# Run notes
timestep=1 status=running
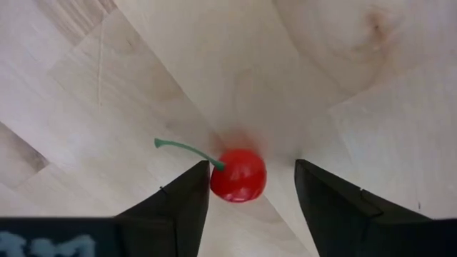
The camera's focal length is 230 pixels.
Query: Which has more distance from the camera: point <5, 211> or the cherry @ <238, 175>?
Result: Point <5, 211> is the more distant one.
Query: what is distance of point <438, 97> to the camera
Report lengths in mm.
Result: Somewhere near 99 mm.
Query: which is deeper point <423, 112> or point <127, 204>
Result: That would be point <127, 204>.
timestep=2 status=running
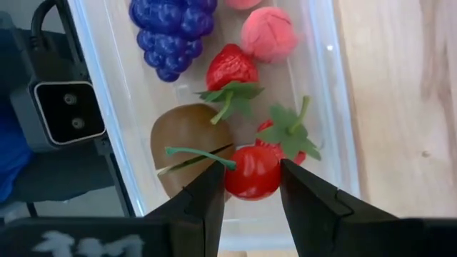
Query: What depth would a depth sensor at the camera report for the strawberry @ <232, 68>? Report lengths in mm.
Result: Around 128 mm.
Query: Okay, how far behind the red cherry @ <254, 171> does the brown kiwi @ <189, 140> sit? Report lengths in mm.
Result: 33 mm behind.
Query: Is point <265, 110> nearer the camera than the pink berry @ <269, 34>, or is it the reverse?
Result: The pink berry @ <269, 34>, I think.
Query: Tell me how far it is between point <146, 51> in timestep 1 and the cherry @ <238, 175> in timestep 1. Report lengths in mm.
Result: It comes to 68 mm.
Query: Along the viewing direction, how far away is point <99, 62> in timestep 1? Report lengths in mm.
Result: It's roughly 102 mm from the lens.
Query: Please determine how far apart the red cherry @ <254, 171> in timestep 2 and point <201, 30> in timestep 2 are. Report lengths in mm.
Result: Close to 81 mm.
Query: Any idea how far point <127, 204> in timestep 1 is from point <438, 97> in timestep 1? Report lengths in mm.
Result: I'd say 175 mm.
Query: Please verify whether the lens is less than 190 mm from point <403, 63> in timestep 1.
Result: Yes.
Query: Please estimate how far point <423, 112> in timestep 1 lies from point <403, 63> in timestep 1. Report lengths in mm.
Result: Just about 27 mm.
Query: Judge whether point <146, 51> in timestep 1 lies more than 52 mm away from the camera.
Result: Yes.
